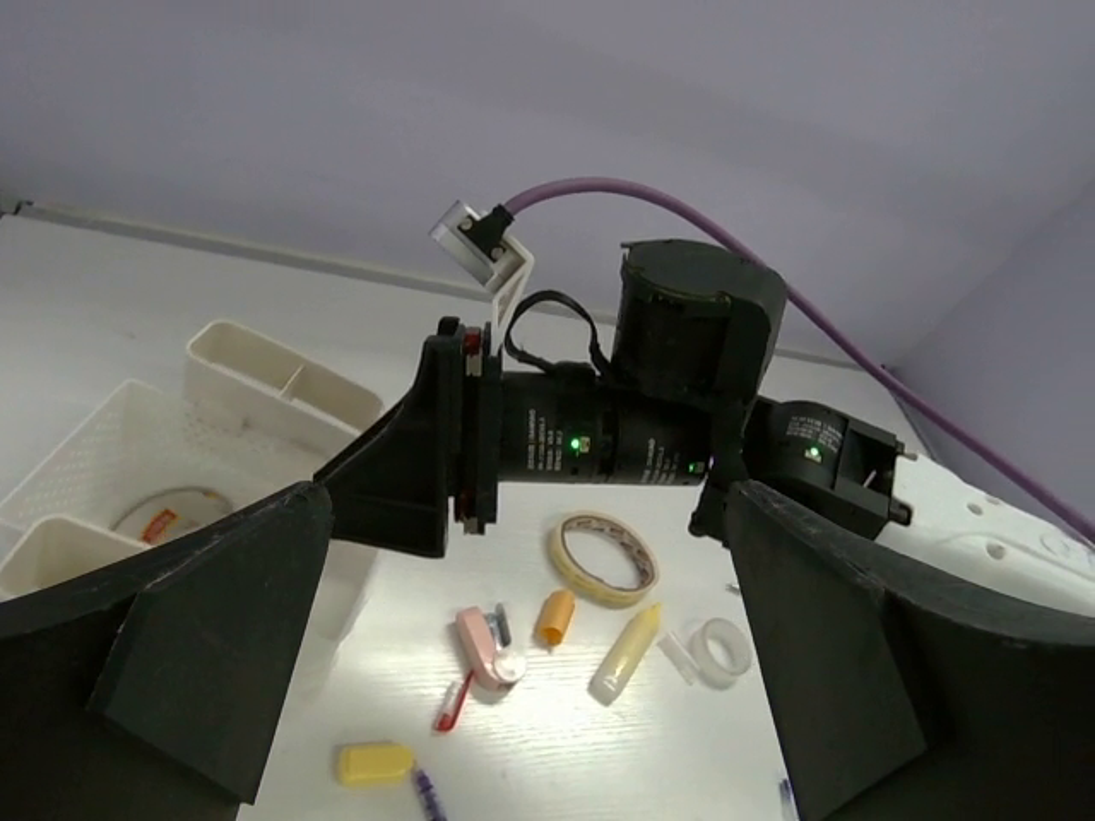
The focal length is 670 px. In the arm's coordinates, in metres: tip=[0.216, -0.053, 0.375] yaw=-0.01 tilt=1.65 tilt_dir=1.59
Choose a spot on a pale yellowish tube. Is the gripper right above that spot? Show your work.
Pale yellowish tube: pixel (613, 674)
Spot straight below the gripper: below the image
Offset right in the image ~ 0.191 m
Offset up in the image ~ 0.129 m
Image right, in the arm's axes = (cos(yaw), sin(yaw)) = (cos(-0.01), sin(-0.01)) = (1.000, -0.010)
Image up, in the arm's axes = (-sin(yaw), cos(yaw)) = (0.010, 1.000)
Move = offset right * image right + offset up * image up = 0.191 * (1.000, -0.010) + 0.129 * (0.010, 1.000) = (0.192, 0.127) m
New position = tip + move = (0.216, -0.053) + (0.192, 0.127) = (0.408, 0.074) m
Length of the move = sqrt(0.192**2 + 0.127**2) = 0.230 m
Lined up (within 0.02 m)? 0.230 >= 0.02, so no
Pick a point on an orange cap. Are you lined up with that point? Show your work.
Orange cap: pixel (556, 611)
Spot straight below the gripper: below the image
Offset right in the image ~ 0.139 m
Offset up in the image ~ 0.170 m
Image right, in the arm's axes = (cos(yaw), sin(yaw)) = (cos(-0.01), sin(-0.01)) = (1.000, -0.010)
Image up, in the arm's axes = (-sin(yaw), cos(yaw)) = (0.010, 1.000)
Move = offset right * image right + offset up * image up = 0.139 * (1.000, -0.010) + 0.170 * (0.010, 1.000) = (0.141, 0.169) m
New position = tip + move = (0.216, -0.053) + (0.141, 0.169) = (0.357, 0.116) m
Length of the move = sqrt(0.141**2 + 0.169**2) = 0.220 m
Lined up (within 0.02 m)? 0.220 >= 0.02, so no
